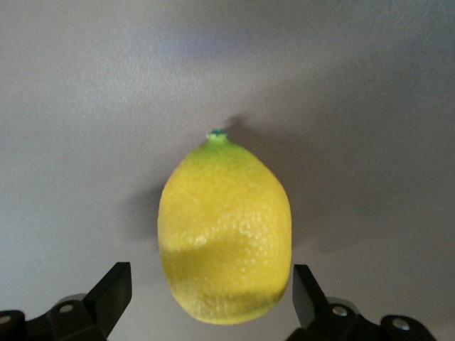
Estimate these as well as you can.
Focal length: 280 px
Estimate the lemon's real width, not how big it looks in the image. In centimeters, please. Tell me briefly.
Approximately 5.9 cm.
